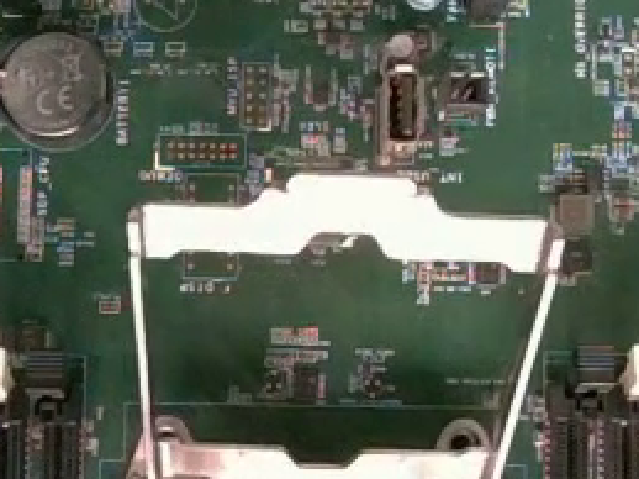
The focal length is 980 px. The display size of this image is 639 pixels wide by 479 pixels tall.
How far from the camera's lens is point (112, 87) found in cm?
19.0

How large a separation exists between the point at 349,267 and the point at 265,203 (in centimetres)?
5.7

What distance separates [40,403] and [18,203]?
4.1 centimetres

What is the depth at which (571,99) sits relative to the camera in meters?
0.19

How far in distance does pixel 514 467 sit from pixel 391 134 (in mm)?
66

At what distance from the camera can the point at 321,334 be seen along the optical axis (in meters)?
0.18

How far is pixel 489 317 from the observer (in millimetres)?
187

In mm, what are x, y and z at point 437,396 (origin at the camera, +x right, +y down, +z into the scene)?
(22, 30, 184)

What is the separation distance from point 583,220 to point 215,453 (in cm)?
8.2

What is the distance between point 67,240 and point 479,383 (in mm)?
83

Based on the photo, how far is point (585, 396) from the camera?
17.2cm

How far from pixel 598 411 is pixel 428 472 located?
3.2 centimetres

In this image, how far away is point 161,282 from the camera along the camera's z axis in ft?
0.61

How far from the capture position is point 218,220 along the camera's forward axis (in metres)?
0.14

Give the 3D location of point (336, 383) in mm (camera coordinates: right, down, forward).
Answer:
(3, 27, 184)

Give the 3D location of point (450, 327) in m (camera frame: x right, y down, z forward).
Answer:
(0.025, 0.017, 0.186)

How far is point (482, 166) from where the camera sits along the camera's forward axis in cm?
19.1

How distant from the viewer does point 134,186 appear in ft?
0.61
